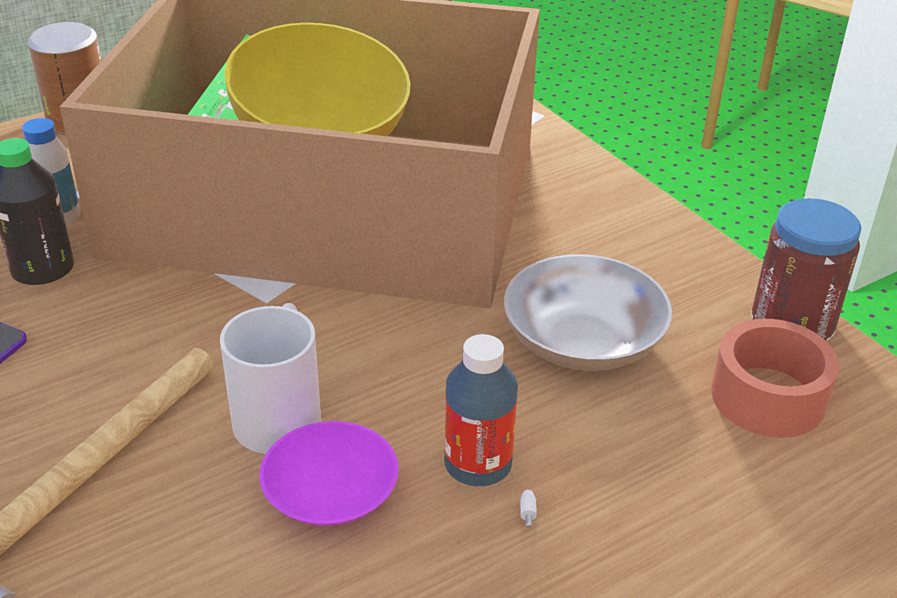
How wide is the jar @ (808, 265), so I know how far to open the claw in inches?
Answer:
3.0
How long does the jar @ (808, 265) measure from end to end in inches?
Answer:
4.4
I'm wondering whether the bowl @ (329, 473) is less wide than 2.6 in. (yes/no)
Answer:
No
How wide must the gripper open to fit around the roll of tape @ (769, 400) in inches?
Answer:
3.8
